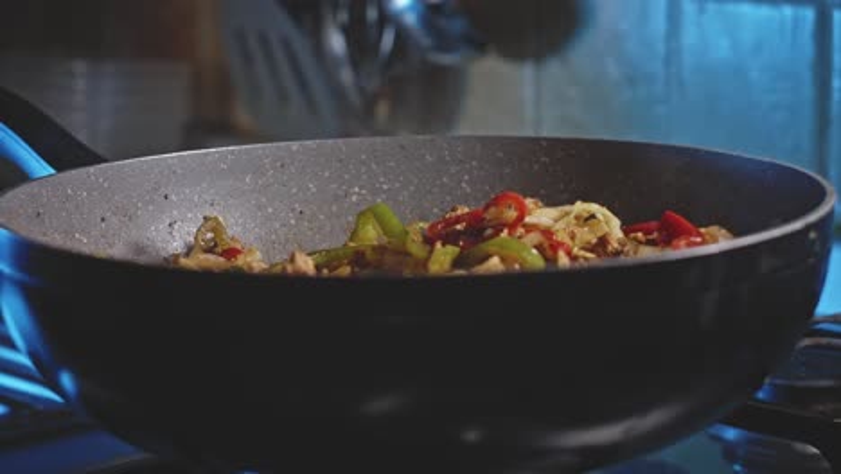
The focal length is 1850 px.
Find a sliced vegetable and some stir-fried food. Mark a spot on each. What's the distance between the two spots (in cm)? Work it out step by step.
Sliced vegetable: pixel (504, 252), depth ≈ 60.5 cm
Stir-fried food: pixel (460, 239), depth ≈ 66.1 cm
Gap across the image ≈ 1.3 cm
Depth gap = 66.1 - 60.5 = 5.6 cm
Total distance = √(gap across the image² + depth gap²) = √(1.3² + 5.6²) = 5.7 cm
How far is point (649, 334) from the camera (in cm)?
50.8
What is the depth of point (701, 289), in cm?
51.3
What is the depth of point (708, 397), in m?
0.54
